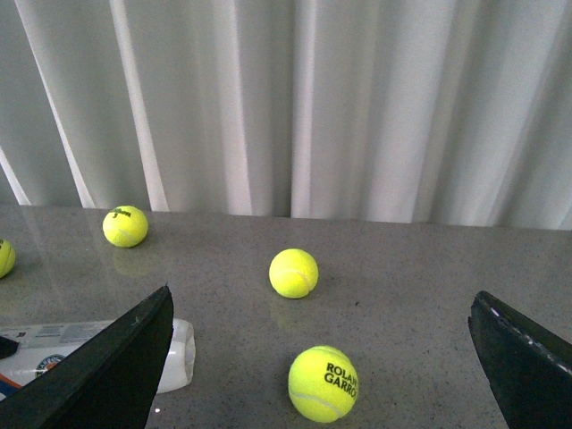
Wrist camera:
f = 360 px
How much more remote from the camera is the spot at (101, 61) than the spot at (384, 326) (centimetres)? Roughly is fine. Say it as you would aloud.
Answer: fourteen centimetres
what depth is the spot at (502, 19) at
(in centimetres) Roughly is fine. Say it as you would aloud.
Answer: fifty-two centimetres
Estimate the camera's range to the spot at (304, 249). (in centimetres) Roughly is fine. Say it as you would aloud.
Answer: sixty-one centimetres
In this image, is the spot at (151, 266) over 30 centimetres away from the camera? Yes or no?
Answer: yes
